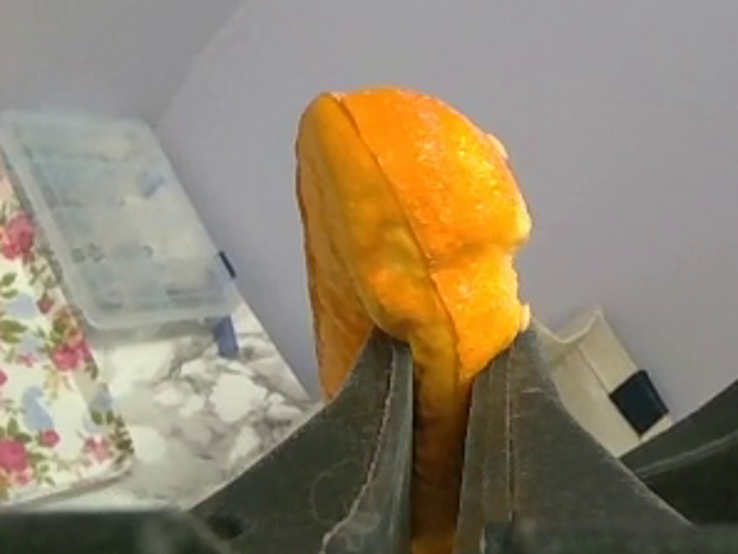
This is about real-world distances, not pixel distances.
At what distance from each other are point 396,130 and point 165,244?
728 millimetres

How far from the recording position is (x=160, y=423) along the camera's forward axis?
2.444 feet

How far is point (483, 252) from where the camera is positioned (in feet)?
0.420

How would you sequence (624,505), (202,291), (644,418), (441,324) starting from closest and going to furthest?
(624,505) < (441,324) < (644,418) < (202,291)

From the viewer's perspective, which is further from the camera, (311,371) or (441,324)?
(311,371)

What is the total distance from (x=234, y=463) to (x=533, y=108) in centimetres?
34.9

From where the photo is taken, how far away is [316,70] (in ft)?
2.726

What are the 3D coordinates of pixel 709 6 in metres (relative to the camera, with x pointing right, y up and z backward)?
(0.229, 0.183, -0.625)

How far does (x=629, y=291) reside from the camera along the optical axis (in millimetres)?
692

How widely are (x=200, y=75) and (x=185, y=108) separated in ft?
0.119

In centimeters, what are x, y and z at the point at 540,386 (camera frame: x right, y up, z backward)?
(2.0, -1.3, -11.2)

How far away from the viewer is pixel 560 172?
0.711 m

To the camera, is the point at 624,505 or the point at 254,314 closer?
the point at 624,505

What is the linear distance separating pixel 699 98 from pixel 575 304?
0.179 metres

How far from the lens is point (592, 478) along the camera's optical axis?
0.277ft

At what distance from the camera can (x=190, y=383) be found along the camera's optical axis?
786 millimetres

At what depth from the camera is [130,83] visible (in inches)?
34.43

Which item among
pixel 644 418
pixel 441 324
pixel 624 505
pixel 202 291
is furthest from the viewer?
pixel 202 291

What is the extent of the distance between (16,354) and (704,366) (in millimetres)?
476

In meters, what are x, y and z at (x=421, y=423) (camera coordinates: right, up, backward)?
(0.006, -0.015, -0.101)

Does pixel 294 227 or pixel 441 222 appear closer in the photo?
pixel 441 222

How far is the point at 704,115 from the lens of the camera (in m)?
0.639

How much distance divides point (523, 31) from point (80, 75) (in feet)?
1.209
